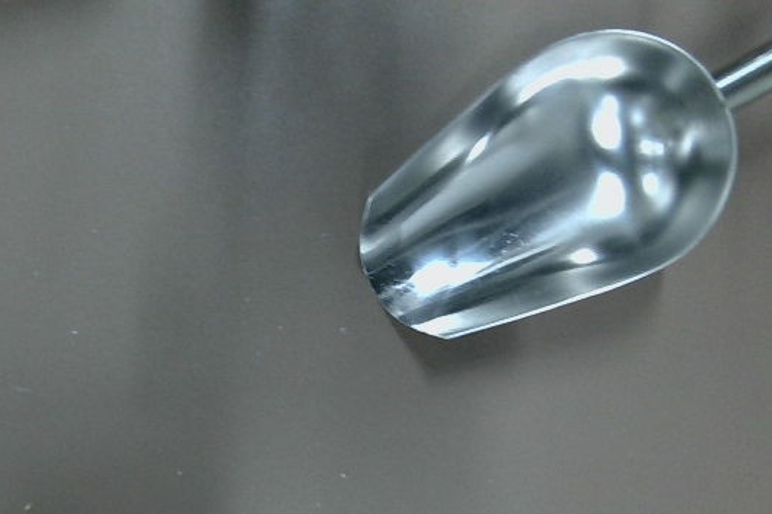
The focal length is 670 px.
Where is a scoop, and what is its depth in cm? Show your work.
Pixel: (587, 174)
Endpoints: (360, 240), (730, 116)
Apparent span = √((730 - 360)² + (240 - 116)²) = 390 px
Real span ≈ 14.9 cm
Distance from the camera = focal length · real span / apparent span = 670 · 14.9 / 390 = 25.6 cm
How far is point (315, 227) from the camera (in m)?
0.297
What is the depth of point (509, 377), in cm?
29.9
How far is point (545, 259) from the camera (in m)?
0.283
